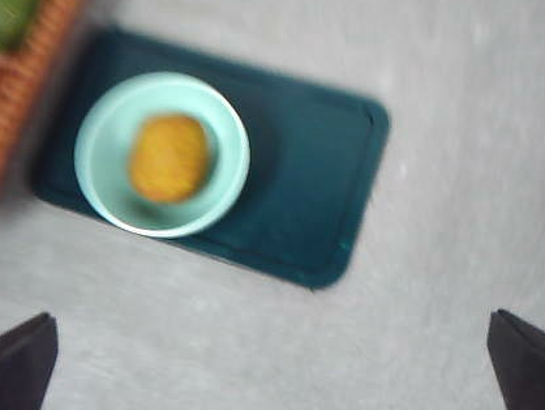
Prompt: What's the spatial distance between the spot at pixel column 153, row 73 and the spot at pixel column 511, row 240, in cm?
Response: 32.3 cm

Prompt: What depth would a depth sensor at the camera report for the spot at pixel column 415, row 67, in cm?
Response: 49.6 cm

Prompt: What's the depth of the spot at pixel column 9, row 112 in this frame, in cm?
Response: 43.7 cm

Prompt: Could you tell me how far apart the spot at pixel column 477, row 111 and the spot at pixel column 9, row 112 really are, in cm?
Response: 36.7 cm

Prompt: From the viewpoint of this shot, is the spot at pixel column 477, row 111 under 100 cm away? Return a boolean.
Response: true

